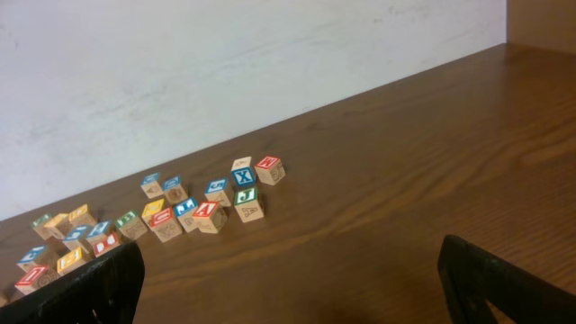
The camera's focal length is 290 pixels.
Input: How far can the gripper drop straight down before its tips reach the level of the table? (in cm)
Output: Approx. 17 cm.
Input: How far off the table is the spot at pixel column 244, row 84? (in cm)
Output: Approx. 10 cm.
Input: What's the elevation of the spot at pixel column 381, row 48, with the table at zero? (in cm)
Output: Approx. 8 cm.
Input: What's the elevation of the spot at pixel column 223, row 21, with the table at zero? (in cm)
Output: Approx. 22 cm.
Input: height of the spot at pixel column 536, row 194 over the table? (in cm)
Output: Approx. 0 cm.
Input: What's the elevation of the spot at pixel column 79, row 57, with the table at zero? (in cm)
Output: Approx. 24 cm.
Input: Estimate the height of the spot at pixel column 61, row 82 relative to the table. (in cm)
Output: Approx. 21 cm.
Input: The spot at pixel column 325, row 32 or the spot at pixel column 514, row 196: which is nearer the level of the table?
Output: The spot at pixel column 514, row 196.
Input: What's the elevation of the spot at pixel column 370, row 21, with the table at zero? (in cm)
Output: Approx. 13 cm.
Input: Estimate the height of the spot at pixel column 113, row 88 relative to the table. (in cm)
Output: Approx. 17 cm.
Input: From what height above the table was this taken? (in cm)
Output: Approx. 24 cm.
